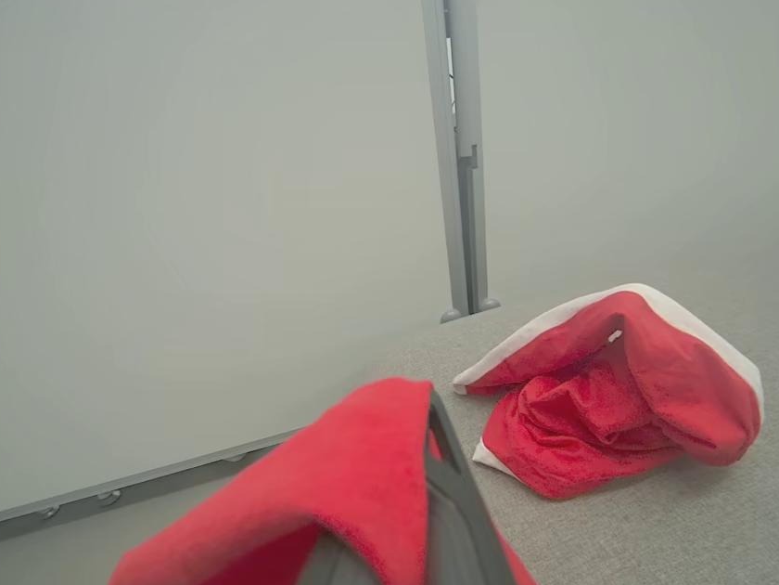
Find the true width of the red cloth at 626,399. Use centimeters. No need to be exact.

I'd estimate 10 centimeters.

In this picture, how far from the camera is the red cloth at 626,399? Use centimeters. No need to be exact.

Maybe 25 centimeters.

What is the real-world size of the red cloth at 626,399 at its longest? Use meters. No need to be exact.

Probably 0.15 meters.

